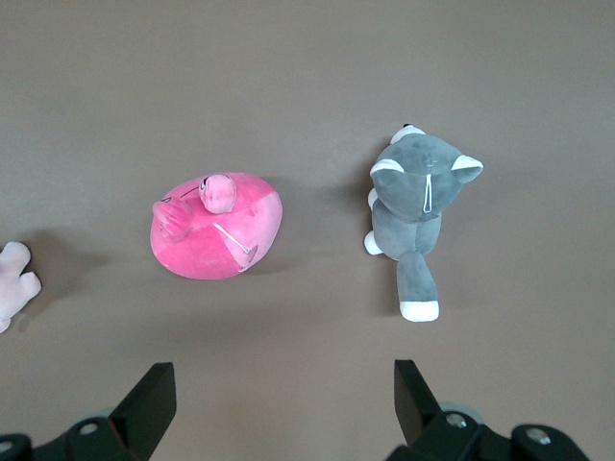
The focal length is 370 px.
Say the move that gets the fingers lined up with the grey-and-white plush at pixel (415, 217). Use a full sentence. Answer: Pointing the fingers straight at the grey-and-white plush at pixel (415, 217) calls for a shift of 6.0 inches to the right and 1.6 inches up.
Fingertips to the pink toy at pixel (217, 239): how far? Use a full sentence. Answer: Distance from the claw tips to the pink toy at pixel (217, 239) is estimated at 12.8 inches.
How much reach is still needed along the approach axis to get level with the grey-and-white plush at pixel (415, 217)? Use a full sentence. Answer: The grey-and-white plush at pixel (415, 217) lies ahead of the gripper tips, along the gripper axis, by 12.9 inches.
